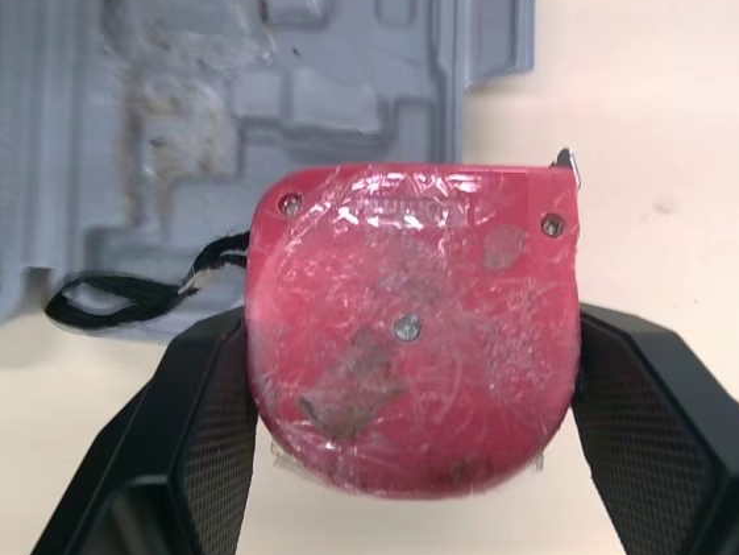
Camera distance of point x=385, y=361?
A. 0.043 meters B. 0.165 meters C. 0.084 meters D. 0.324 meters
C. 0.084 meters
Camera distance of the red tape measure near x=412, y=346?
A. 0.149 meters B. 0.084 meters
B. 0.084 meters
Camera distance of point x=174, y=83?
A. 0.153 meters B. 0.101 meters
A. 0.153 meters
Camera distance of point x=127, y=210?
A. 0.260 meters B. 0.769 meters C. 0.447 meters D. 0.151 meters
D. 0.151 meters
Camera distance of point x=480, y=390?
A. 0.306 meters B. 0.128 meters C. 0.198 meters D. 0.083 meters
D. 0.083 meters
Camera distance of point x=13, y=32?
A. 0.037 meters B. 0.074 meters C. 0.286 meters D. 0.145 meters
D. 0.145 meters
